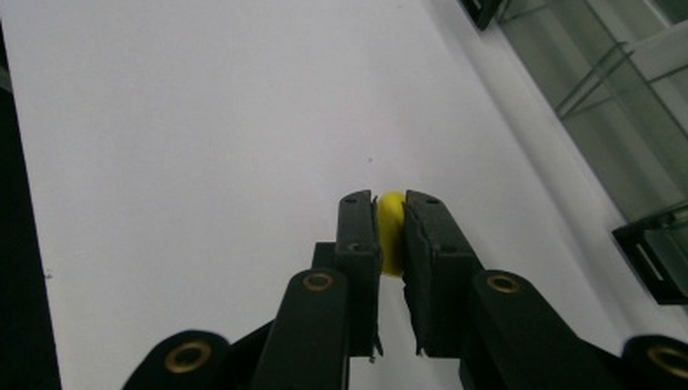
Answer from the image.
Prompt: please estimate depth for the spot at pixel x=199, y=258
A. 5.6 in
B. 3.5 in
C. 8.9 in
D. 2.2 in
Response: A

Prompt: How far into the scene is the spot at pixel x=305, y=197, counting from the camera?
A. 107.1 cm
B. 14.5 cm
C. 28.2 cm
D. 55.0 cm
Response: B

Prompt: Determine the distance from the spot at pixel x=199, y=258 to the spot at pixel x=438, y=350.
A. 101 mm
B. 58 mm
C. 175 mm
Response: A

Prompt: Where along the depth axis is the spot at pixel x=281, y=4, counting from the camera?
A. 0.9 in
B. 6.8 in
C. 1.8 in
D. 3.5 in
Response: B

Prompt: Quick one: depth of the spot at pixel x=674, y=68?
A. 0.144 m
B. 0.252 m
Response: A

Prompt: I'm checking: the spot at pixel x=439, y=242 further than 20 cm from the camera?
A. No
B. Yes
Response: A

